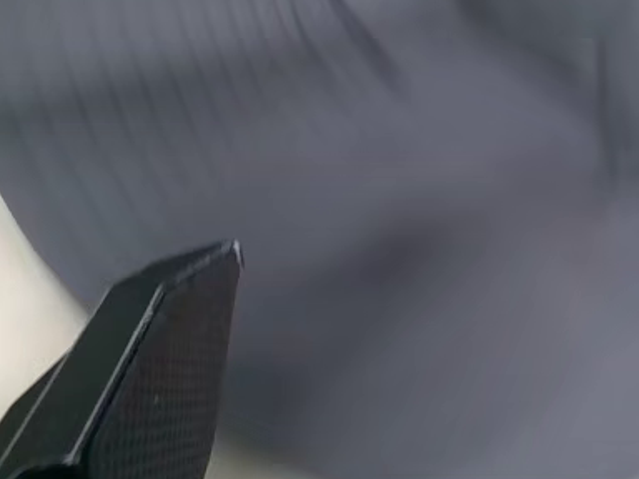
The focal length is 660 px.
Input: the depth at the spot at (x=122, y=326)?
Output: 7.3 cm.
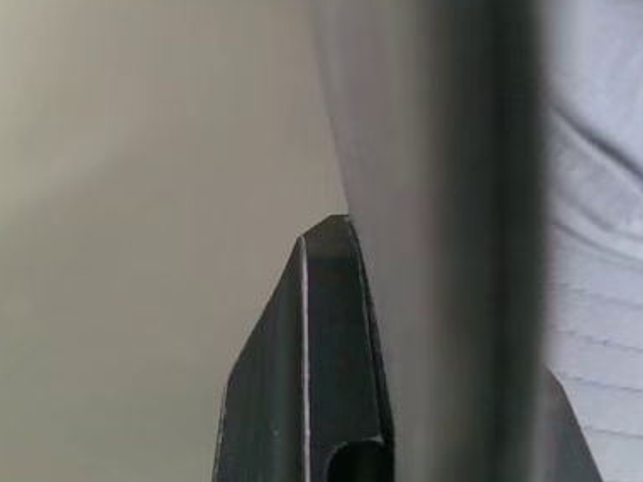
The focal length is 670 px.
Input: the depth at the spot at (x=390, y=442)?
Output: 6.2 cm.
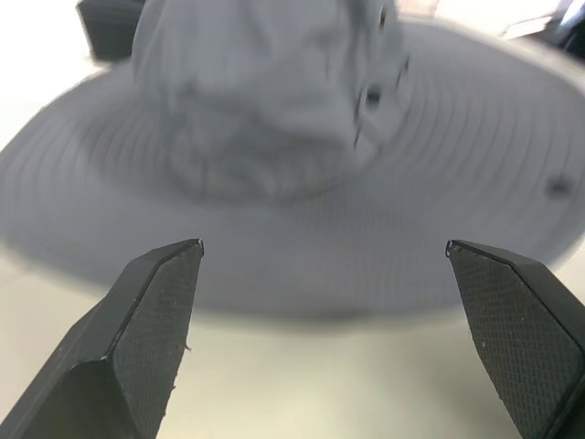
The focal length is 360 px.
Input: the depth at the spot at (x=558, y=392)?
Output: 6.1 cm.
